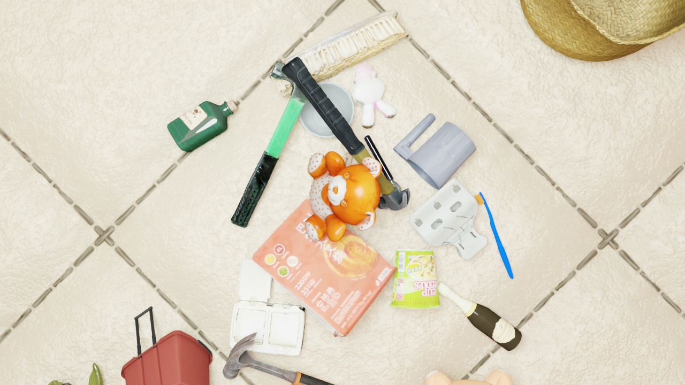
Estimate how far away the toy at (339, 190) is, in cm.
85.9
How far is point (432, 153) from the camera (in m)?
0.897
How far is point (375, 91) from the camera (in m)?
0.929
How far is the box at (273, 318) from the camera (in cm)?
95.4
